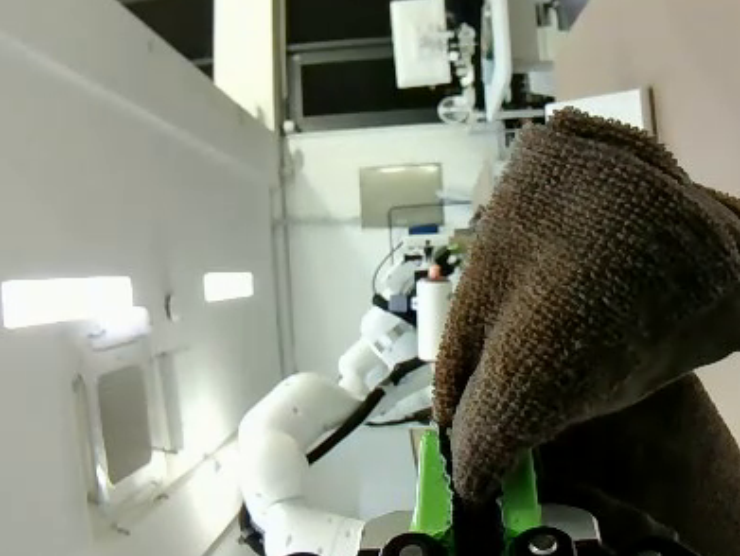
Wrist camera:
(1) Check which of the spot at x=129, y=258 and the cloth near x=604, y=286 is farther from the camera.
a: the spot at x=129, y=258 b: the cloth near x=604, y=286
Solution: a: the spot at x=129, y=258
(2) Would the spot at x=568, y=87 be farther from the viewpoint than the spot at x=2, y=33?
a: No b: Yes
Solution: a: No
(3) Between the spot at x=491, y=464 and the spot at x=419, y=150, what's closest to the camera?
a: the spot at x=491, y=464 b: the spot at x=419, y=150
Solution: a: the spot at x=491, y=464
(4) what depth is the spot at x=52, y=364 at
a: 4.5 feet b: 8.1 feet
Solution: b: 8.1 feet
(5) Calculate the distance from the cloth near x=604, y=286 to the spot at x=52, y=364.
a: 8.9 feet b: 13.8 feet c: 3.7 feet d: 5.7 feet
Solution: a: 8.9 feet
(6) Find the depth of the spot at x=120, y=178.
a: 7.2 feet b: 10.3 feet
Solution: b: 10.3 feet
